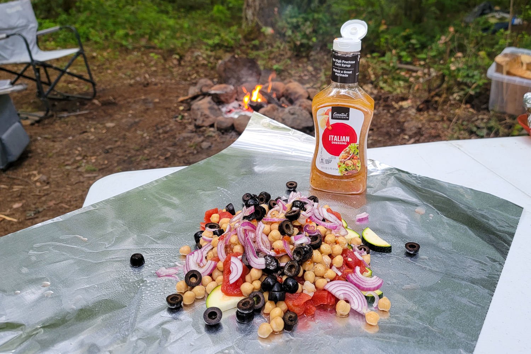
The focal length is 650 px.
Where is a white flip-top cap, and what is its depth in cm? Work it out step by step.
Location: (351, 36)
Opposite edges: (339, 50), (363, 21)
Size in pixels = √((363 − 339)² + (50 − 21)²) = 38 px
Physical size ≈ 4.6 cm
Distance from the camera = focal length × physical size / size in pixels = 650 × 4.6 / 38 = 78.7 cm
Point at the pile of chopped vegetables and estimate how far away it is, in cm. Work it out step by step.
Location: (281, 262)
Opposite edges: (159, 270), (389, 251)
Size in pixels = √((389 − 159)² + (270 − 251)²) = 231 px
Physical size ≈ 25.3 cm
Distance from the camera = focal length × physical size / size in pixels = 650 × 25.3 / 231 = 71.2 cm
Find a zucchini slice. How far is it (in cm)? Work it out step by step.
Location: (375, 241)
Opposite edges: (361, 232), (389, 251)
Size in pixels = √((389 − 361)² + (251 − 232)²) = 34 px
Physical size ≈ 4.1 cm
Distance from the camera = focal length × physical size / size in pixels = 650 × 4.1 / 34 = 78.4 cm
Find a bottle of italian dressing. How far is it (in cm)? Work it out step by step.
Location: (342, 120)
Opposite edges: (337, 191), (351, 20)
Size in pixels = √((351 − 337)² + (191 − 20)²) = 172 px
Physical size ≈ 22.3 cm
Distance from the camera = focal length × physical size / size in pixels = 650 × 22.3 / 172 = 84.3 cm
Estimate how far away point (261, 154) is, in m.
0.99
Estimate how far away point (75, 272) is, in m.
0.73
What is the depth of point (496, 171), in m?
0.94
